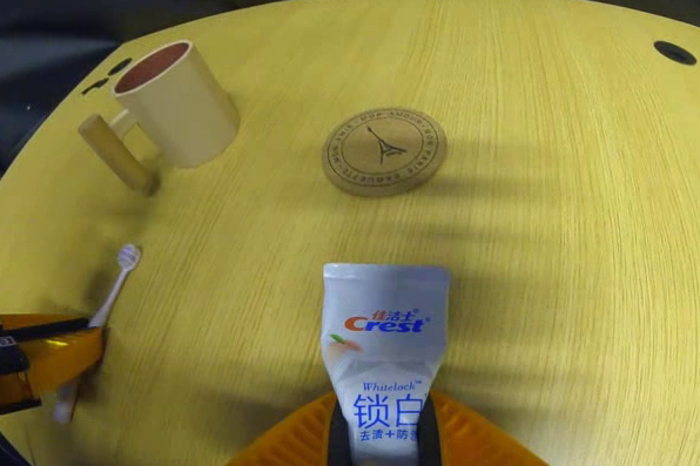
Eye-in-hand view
Tell me the width of the round coaster in the real world. Approx. 9.6 centimeters
How far do you reckon the white toothpaste tube at (385,298) is from the round coaster at (385,146)? Approx. 18.2 centimeters
Which is closest to the camera between the round coaster and the white toothpaste tube? The white toothpaste tube
